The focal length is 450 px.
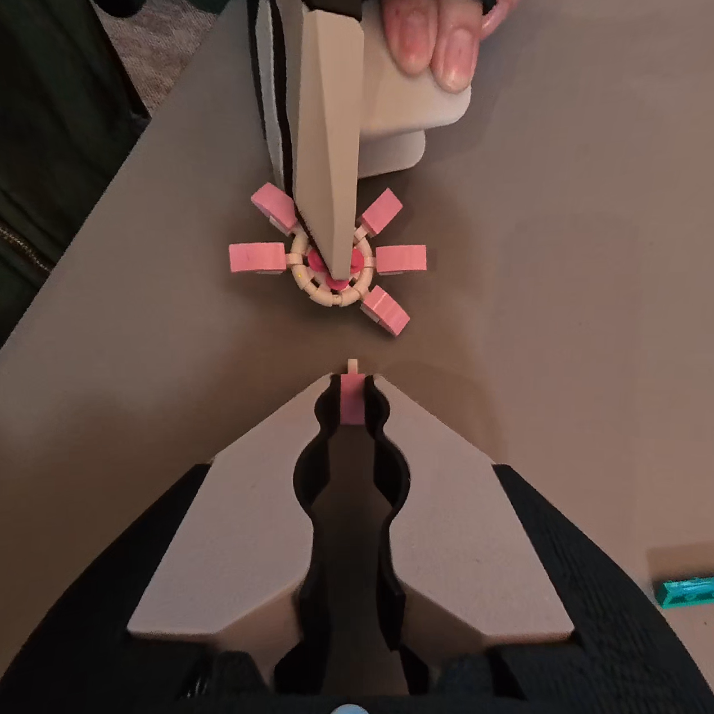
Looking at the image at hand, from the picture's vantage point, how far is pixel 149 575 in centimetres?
6.8

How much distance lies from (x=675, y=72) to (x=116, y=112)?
265 mm

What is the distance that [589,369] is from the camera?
0.158m

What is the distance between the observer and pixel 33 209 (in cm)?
21.4

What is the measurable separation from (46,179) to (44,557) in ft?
0.564

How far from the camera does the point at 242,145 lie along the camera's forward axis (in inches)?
7.66

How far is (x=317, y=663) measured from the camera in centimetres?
12.3

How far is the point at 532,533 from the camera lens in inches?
2.99

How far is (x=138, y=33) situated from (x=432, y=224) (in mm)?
1388

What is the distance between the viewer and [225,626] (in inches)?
2.34

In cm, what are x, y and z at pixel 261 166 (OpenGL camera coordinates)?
(-3.8, 7.2, -19.1)

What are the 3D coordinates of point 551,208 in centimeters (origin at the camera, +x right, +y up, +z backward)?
(7.4, 5.3, -18.2)

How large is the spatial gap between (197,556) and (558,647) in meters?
0.057

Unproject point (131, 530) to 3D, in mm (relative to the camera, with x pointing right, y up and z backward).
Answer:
(-40, -32, -76)

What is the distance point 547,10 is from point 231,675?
0.268 meters

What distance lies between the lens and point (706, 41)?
21.2cm

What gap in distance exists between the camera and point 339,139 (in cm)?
13.3
